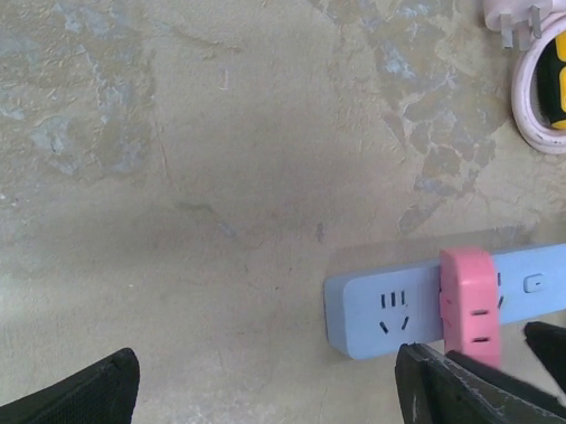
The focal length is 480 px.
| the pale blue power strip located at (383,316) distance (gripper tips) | 11.8 cm |
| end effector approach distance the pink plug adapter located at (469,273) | 8.0 cm |
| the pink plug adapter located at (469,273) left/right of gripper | right |
